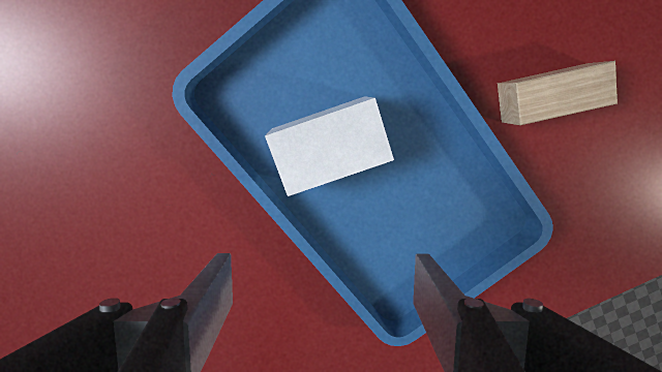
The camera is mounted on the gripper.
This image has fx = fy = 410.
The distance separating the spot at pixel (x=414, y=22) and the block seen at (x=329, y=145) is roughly nine centimetres.
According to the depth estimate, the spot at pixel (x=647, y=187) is thirty-two centimetres from the camera.
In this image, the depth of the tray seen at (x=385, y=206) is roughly thirty centimetres.
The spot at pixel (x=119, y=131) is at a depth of twenty-eight centimetres.
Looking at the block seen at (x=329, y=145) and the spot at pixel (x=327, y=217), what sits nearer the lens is the block seen at (x=329, y=145).
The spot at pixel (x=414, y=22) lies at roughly twenty-five centimetres from the camera.
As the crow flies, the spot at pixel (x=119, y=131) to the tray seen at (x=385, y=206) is twenty centimetres.
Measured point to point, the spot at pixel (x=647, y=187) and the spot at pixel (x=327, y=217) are twenty-five centimetres apart.
